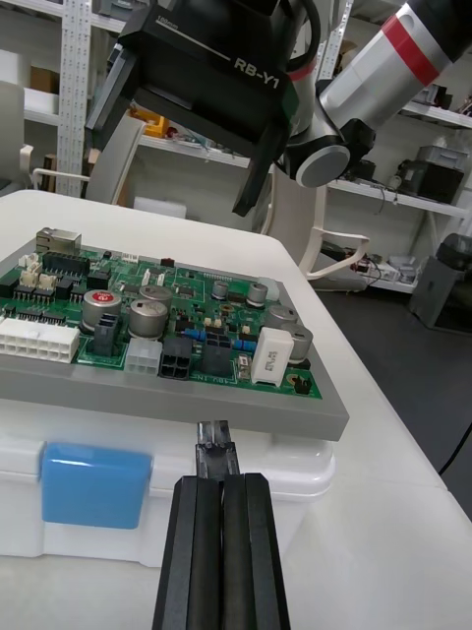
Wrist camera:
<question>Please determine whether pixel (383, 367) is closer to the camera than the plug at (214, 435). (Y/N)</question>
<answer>N</answer>
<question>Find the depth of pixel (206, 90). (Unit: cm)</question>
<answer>24.8 centimetres</answer>
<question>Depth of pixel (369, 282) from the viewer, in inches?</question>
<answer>136.7 inches</answer>
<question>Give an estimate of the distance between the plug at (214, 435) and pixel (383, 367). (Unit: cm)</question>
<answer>241.5 centimetres</answer>
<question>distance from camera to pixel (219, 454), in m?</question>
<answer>0.117 metres</answer>
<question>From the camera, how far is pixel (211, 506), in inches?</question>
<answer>3.6 inches</answer>
